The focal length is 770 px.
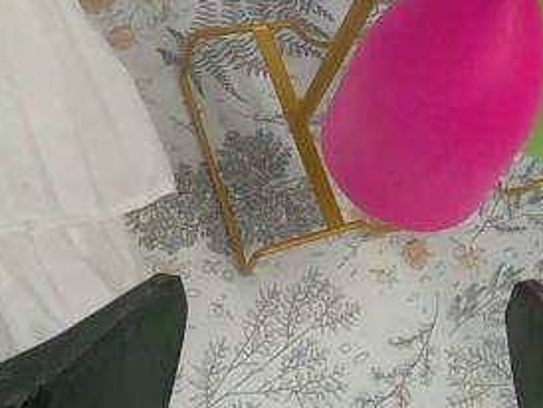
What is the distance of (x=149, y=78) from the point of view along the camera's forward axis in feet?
1.77

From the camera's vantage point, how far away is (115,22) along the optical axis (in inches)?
21.71

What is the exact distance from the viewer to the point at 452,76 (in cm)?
26.6

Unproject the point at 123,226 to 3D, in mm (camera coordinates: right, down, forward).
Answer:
(-88, 14, 479)

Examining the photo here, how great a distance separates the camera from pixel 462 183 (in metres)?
0.30

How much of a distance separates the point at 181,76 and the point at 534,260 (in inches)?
10.98

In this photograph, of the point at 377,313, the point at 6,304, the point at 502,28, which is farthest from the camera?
the point at 377,313

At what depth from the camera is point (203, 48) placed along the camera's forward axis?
55.6cm

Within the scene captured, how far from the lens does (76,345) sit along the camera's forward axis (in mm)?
108

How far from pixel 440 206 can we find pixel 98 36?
0.922 feet

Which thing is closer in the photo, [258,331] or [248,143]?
[258,331]

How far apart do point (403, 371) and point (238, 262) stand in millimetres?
125

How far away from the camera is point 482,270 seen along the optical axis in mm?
523

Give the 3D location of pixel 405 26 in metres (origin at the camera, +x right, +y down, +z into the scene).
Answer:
(0.048, -0.064, 0.274)

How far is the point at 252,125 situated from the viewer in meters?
0.54

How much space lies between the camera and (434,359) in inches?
19.35

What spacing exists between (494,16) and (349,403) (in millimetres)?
286

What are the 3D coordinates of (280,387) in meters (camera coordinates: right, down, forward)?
(0.006, 0.110, 0.468)

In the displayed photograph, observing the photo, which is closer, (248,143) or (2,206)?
(2,206)

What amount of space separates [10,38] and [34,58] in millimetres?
17

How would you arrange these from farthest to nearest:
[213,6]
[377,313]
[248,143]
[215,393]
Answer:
[213,6], [248,143], [377,313], [215,393]

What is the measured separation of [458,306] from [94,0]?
12.99 inches

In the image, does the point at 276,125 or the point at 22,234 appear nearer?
the point at 22,234
